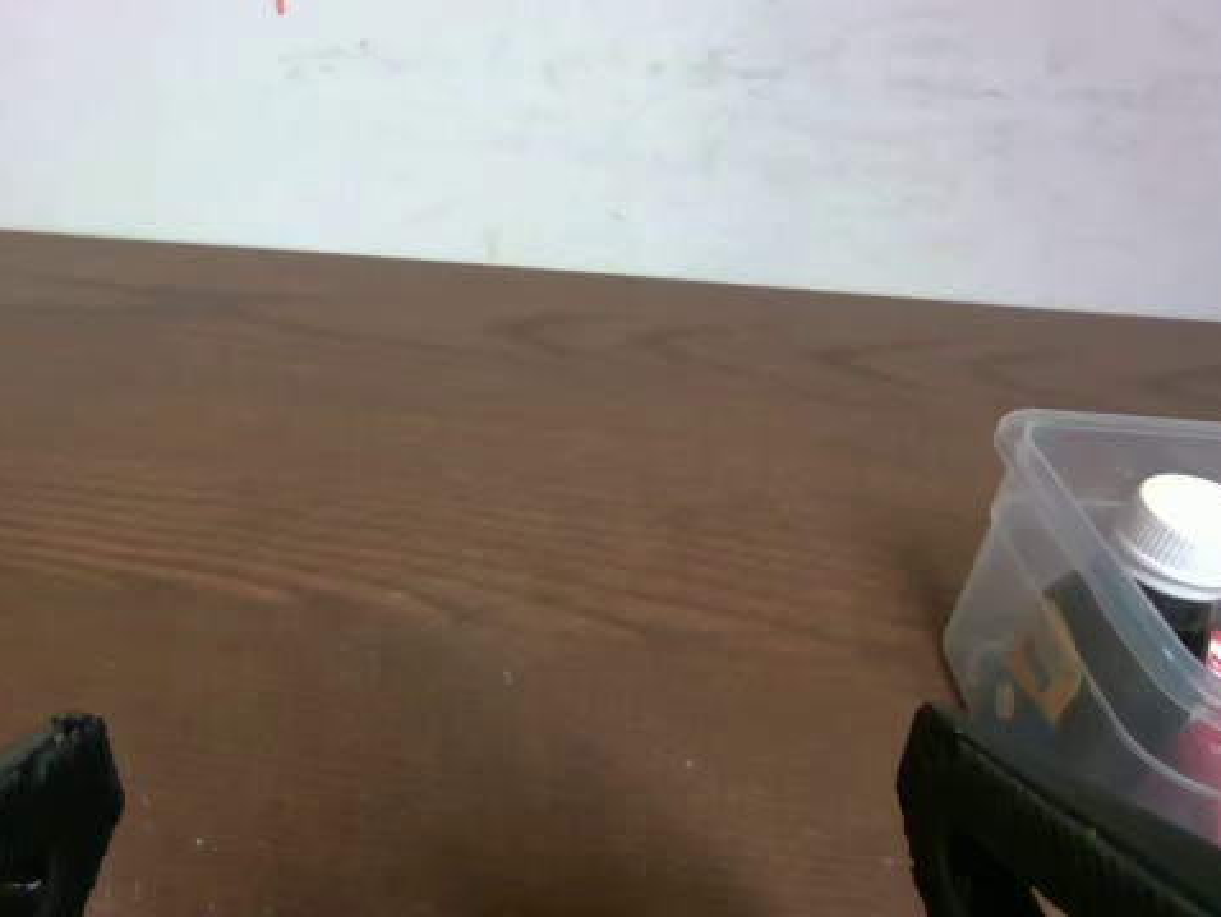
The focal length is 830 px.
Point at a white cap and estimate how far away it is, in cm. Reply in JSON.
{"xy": [1194, 532], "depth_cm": 20.1}
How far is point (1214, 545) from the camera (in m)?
0.20
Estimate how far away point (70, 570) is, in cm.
34.0
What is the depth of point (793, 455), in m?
0.43
